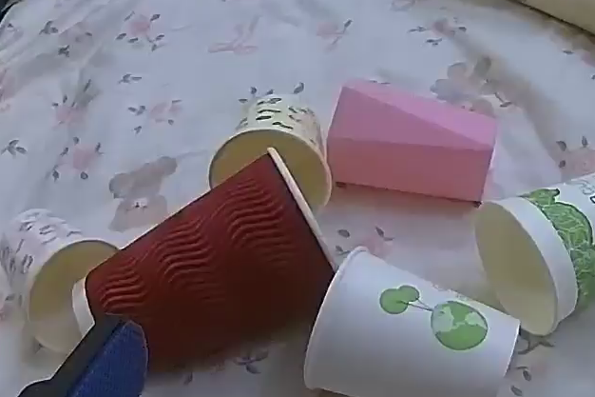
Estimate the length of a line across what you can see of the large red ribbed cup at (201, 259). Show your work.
Real span ≈ 7.3 cm
Endpoints: (172, 215), (255, 340)
Apparent span = √((255 - 172)² + (340 - 215)²) = 150 px
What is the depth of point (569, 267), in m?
0.25
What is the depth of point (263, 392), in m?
0.28
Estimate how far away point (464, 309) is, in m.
0.24
